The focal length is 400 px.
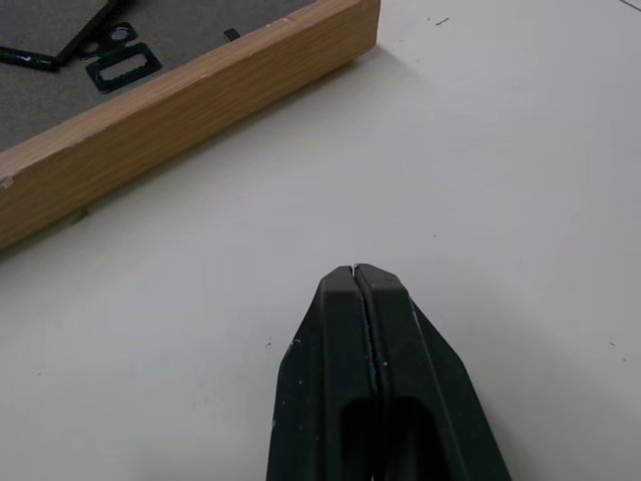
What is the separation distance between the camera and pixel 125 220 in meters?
0.131

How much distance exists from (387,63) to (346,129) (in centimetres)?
4.0

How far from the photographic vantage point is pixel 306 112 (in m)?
0.152

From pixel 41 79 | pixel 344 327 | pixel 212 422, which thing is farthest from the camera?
pixel 41 79

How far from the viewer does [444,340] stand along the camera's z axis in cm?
6.8

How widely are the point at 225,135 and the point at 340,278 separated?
0.089 m

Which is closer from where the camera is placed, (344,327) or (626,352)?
(344,327)

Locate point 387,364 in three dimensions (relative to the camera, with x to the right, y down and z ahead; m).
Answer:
(0.011, 0.020, 0.062)

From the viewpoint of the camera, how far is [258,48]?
131 millimetres

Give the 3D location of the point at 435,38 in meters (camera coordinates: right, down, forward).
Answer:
(0.052, -0.087, 0.170)

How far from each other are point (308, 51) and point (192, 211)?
0.071 m

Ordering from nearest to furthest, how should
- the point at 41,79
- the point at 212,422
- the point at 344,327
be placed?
the point at 344,327 → the point at 212,422 → the point at 41,79

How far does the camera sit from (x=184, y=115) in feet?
0.428

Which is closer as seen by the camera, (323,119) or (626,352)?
(626,352)

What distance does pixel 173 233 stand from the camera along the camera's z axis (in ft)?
0.422

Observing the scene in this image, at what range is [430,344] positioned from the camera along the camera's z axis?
6.6cm

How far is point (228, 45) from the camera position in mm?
133

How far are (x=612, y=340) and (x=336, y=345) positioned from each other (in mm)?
85

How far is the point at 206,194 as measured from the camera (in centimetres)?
13.6

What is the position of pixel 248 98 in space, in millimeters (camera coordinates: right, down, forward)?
(-24, -51, 141)

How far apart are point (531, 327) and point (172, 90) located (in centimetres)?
12.5

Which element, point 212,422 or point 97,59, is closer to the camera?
point 212,422

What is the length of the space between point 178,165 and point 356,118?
0.223 feet
